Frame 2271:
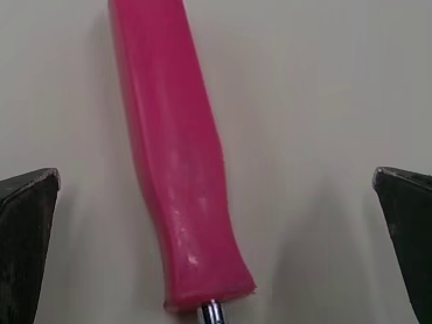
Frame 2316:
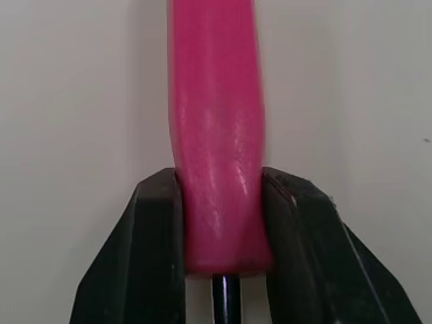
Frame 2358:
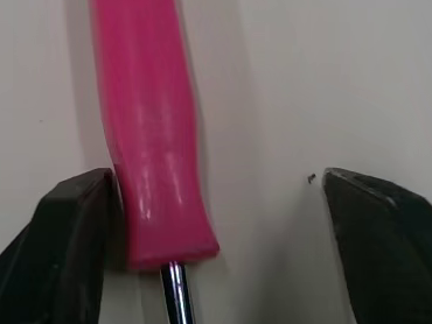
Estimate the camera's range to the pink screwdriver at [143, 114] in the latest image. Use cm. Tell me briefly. 9.2 centimetres from the camera.
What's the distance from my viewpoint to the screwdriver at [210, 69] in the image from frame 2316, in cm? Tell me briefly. Close to 9.3 centimetres.
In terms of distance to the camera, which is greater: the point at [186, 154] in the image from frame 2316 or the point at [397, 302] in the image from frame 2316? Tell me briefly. Probably the point at [186, 154] in the image from frame 2316.
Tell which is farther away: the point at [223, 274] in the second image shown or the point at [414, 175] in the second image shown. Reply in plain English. The point at [414, 175] in the second image shown, I'd say.
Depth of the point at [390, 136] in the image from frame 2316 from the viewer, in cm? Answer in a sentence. That's 11.8 centimetres.
